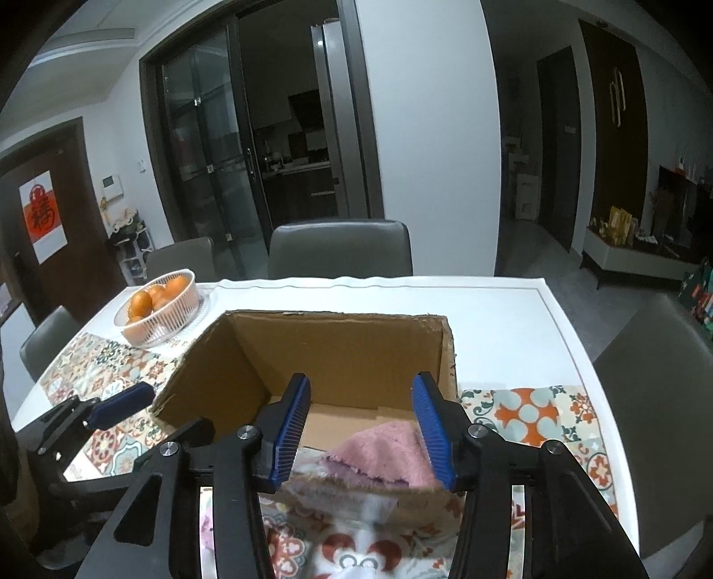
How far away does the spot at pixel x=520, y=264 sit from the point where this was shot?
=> 2.015 m
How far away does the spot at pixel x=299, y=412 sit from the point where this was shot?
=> 0.098 m
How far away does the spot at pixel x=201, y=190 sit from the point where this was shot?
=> 1.541 m
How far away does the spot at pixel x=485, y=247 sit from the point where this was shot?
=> 1.294 m
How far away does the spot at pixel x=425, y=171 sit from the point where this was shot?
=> 1.145 m
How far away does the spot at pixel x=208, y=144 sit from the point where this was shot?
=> 1.329 m
